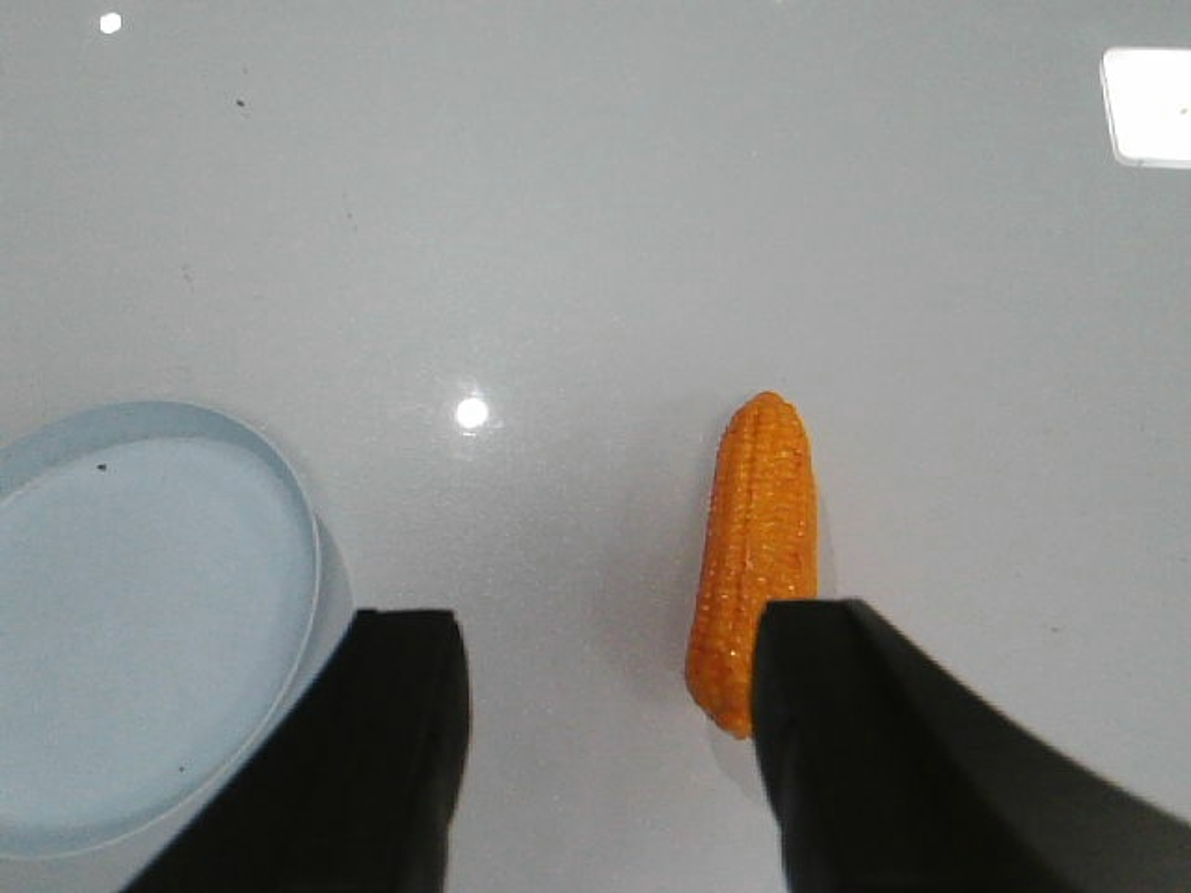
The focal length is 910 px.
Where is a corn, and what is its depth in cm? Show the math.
Pixel: (752, 559)
Edges: (735, 735), (786, 400)
Span in the image = sqrt((786 - 735)**2 + (735 - 400)**2) = 339 px
Physical span ~ 13.2 cm
Depth = focal length * physical span / span in the image = 910 * 13.2 / 339 = 35.4 cm
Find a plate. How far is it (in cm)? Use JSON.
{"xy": [140, 614], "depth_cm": 38.1}
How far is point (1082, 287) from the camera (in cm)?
42.4
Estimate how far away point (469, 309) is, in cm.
44.1
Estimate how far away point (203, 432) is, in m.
0.413
